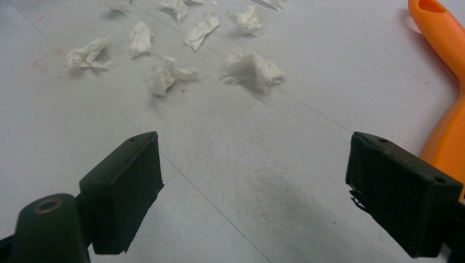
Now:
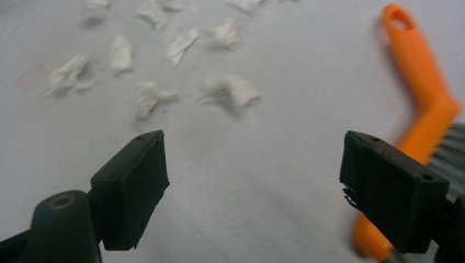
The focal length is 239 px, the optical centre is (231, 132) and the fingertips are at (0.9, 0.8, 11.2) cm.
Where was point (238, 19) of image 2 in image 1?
[260, 9]
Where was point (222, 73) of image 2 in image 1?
[245, 51]
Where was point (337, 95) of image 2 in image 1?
[367, 77]
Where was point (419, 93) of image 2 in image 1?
[458, 71]
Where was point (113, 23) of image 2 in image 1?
[135, 15]
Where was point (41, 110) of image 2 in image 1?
[54, 88]
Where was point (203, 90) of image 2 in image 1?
[224, 69]
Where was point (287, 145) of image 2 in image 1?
[317, 123]
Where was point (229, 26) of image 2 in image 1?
[251, 13]
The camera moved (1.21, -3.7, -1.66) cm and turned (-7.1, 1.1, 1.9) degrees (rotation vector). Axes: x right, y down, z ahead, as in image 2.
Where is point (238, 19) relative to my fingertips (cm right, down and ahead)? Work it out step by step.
In image 1: (260, 9)
Lens distortion: small
With the camera's turn undone = (260, 9) rotated by (7.1, -1.1, -1.9) degrees = (252, -32)
Disparity in y = -32 - 19 = -51 px
Pixels from centre = -32 - 132 = -164 px
Depth = (focal length * move down - pixels from centre * move ahead) / disparity = (239 * (-3.7) - (-164) * (-1.66)) / (-51) = (-884.3 - 272.24) / (-51) = -1156.54 / (-51) = 22.7 cm
Right of the camera = (x - centre x) * depth / focal length = (238 - 231) * 22.7 / 239 = 0.7 cm
Down from the camera = (y - centre y) * depth / focal length = (19 - 132) * 22.7 / 239 = -10.7 cm
Offset = (right, down, depth) - fingertips = (0.7, -10.7, 22.7) - (0.9, 0.8, 11.2) = (-0.2, -11.5, 11.5) cm
Between the fingers? no
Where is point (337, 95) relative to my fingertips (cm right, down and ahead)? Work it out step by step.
In image 1: (367, 77)
Lens distortion: small
With the camera's turn undone = (367, 77) rotated by (7.1, -1.1, -1.9) degrees = (364, 41)
Disparity in y = 41 - 95 = -54 px
Pixels from centre = 41 - 132 = -91 px
Depth = (focal length * move down - pixels from centre * move ahead) / disparity = (239 * (-3.7) - (-91) * (-1.66)) / (-54) = (-884.3 - 151.06) / (-54) = -1035.36 / (-54) = 19.2 cm
Right of the camera = (x - centre x) * depth / focal length = (337 - 231) * 19.2 / 239 = 8.5 cm
Down from the camera = (y - centre y) * depth / focal length = (95 - 132) * 19.2 / 239 = -3.0 cm
Offset = (right, down, depth) - fingertips = (8.5, -3.0, 19.2) - (0.9, 0.8, 11.2) = (7.6, -3.8, 8.0) cm
Between the fingers? no
